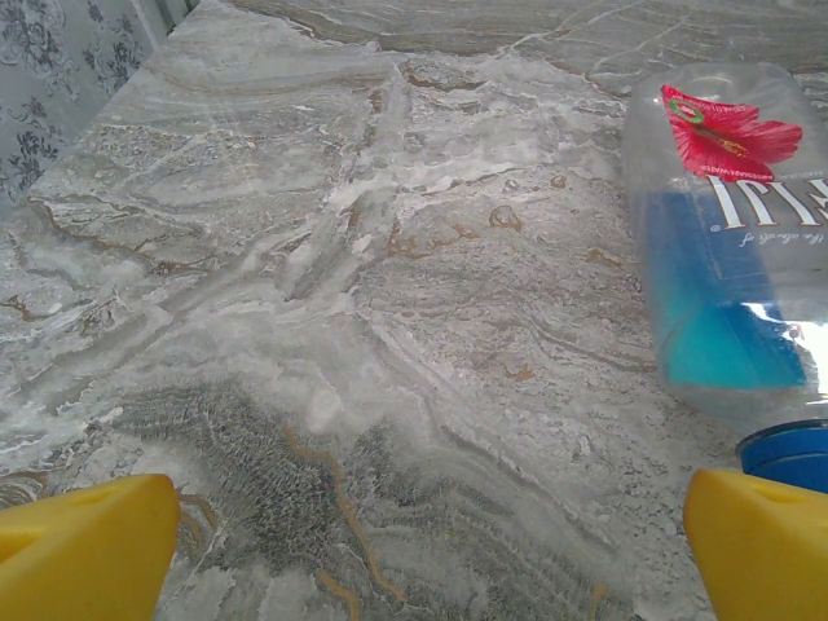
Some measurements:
What's the left-right, up-down, front-back correction to get the jaws on the blue-and-red labelled bottle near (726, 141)? Use inches. -> 3.7 inches to the right / 2.0 inches up / 3.9 inches forward
